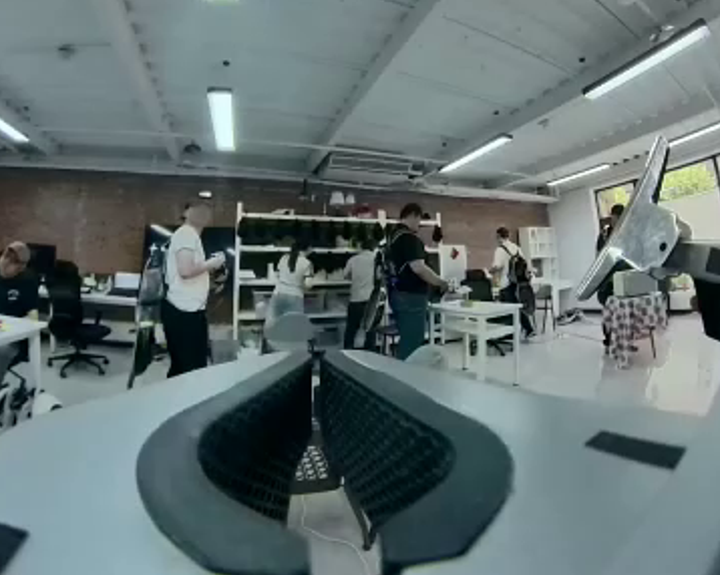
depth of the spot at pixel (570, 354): 363 cm
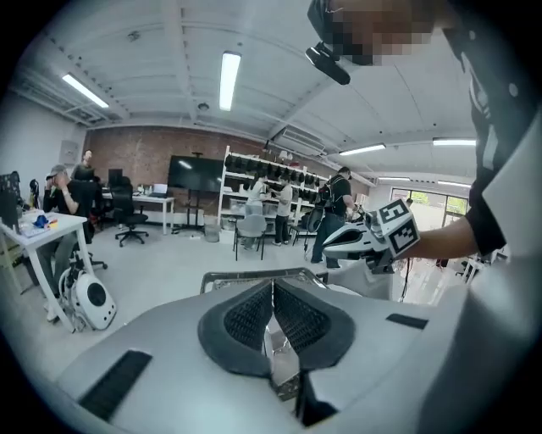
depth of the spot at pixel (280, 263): 215 cm
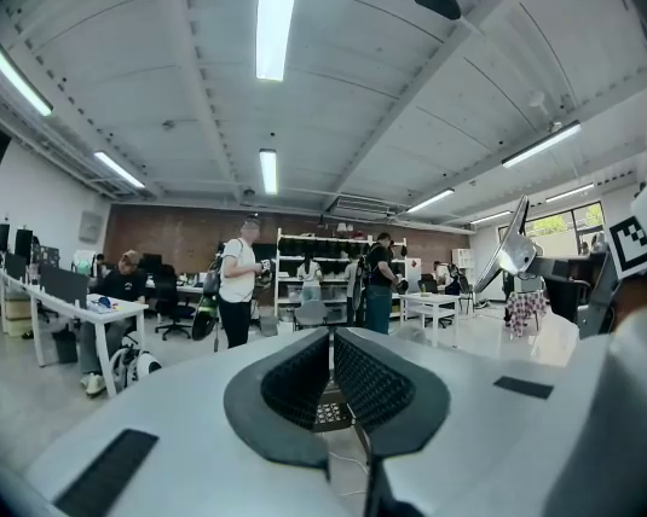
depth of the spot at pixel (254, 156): 245 cm
